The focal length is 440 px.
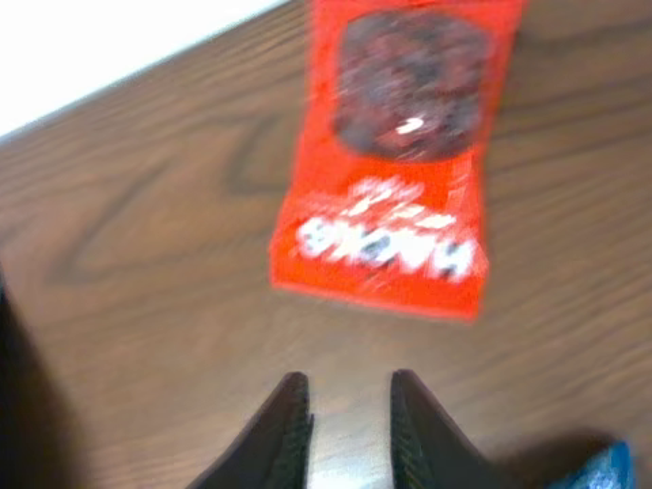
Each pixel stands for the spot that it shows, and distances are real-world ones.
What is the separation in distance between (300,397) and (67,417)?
275mm

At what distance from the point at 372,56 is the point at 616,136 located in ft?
0.42

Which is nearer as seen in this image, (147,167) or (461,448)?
(461,448)

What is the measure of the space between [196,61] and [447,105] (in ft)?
0.53

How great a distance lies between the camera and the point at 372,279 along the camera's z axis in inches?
9.00

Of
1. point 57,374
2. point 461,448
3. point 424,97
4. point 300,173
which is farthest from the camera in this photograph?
point 57,374

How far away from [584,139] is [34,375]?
360 millimetres

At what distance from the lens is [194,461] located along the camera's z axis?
0.863 ft

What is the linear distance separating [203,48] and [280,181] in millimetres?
101

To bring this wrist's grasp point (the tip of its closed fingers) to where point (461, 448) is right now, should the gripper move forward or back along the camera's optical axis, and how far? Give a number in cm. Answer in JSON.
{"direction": "back", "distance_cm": 3.4}

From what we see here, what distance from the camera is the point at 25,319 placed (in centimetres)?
30.0

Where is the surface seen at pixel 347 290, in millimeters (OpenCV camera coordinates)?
(12, 24, 236)

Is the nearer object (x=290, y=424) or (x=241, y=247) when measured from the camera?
(x=290, y=424)

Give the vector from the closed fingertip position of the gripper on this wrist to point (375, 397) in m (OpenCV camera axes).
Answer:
(0.023, 0.048, 0.144)

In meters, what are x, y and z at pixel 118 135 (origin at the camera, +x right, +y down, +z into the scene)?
(-0.134, -0.071, 0.289)

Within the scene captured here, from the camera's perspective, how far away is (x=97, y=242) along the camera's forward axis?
28.9 centimetres

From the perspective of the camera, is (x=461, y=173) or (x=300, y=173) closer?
(x=461, y=173)

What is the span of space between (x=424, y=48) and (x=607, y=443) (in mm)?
214

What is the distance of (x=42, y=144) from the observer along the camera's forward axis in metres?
0.30

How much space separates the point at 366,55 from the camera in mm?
225

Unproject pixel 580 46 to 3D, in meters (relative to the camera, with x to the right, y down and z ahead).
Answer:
(0.131, -0.102, 0.220)

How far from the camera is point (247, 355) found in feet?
0.85

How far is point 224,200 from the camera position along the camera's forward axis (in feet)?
0.88

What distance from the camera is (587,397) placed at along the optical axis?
0.693ft

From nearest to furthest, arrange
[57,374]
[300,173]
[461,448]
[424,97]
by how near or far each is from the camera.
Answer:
[461,448] < [424,97] < [300,173] < [57,374]

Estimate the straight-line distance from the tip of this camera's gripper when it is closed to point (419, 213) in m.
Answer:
0.14

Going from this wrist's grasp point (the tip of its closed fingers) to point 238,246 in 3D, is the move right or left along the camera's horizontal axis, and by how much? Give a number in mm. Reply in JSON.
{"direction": "left", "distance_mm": 55}
